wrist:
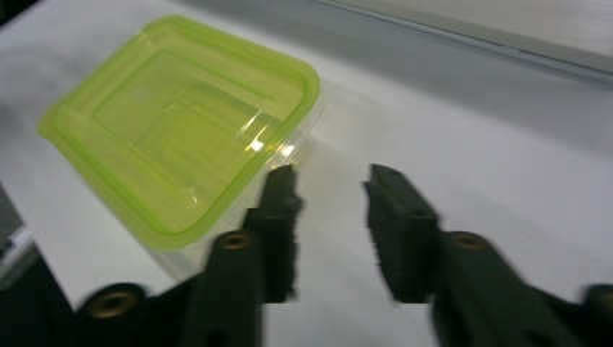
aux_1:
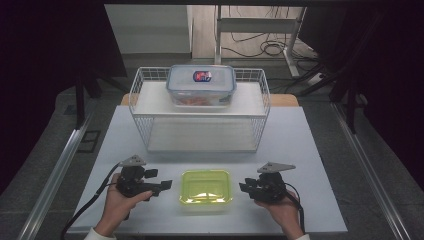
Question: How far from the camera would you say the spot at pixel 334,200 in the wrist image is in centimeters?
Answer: Roughly 17.4 cm.

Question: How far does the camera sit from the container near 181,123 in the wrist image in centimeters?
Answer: Its depth is about 20.9 cm.

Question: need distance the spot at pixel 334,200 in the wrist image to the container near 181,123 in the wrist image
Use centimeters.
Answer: roughly 11.5 cm

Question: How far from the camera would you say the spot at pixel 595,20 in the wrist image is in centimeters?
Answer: The camera is 16.8 cm from the spot at pixel 595,20 in the wrist image.

